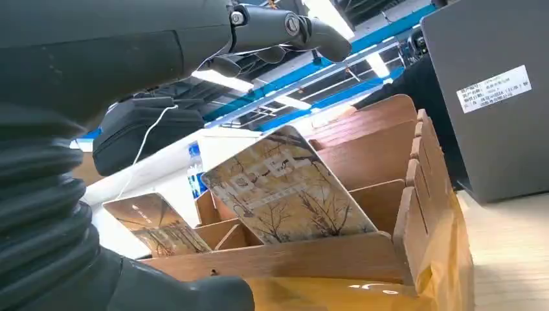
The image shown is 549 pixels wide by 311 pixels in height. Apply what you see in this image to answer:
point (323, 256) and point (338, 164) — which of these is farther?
point (338, 164)

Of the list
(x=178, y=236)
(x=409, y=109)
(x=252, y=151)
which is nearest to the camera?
(x=252, y=151)

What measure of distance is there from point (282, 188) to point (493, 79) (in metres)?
0.330

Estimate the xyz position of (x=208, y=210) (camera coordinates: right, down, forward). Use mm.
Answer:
(-66, 54, 284)

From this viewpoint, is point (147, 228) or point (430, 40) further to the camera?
point (430, 40)

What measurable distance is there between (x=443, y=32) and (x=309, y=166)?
0.309m

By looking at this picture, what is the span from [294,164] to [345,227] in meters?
0.032

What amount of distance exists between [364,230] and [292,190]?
0.030 m

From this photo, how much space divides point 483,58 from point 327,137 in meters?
0.205

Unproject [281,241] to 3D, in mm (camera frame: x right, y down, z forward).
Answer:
(4, 38, 126)

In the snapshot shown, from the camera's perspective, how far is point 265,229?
0.125m

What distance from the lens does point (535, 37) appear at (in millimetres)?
284

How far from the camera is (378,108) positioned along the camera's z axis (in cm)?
23.0

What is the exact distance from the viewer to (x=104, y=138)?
0.709m

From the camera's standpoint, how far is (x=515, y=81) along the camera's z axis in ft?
0.993

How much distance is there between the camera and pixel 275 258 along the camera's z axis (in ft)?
0.417

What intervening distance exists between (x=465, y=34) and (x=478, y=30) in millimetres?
11

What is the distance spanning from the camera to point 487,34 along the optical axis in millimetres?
295

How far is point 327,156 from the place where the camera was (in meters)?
0.217

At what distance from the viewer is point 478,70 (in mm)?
310

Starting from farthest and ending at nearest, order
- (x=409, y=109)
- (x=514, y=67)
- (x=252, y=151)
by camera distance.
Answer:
1. (x=514, y=67)
2. (x=409, y=109)
3. (x=252, y=151)

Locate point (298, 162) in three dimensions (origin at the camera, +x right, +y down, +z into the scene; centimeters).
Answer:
(0.8, 0.2, 9.5)
